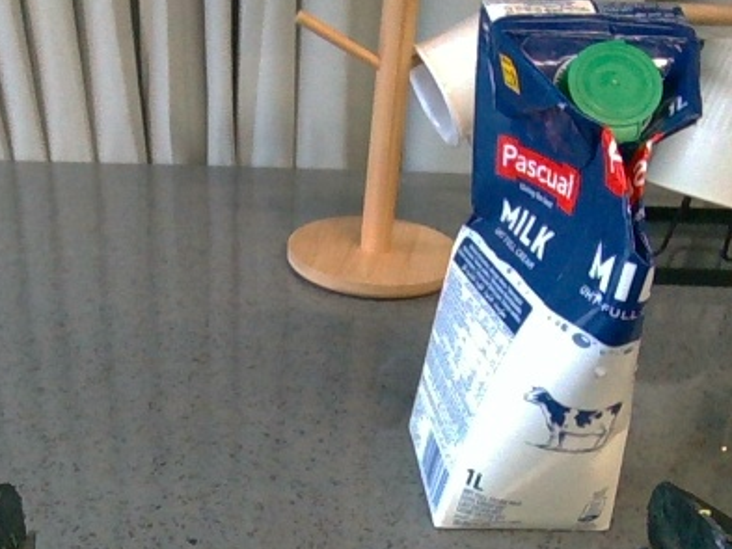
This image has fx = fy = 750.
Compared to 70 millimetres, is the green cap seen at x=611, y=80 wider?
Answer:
No.
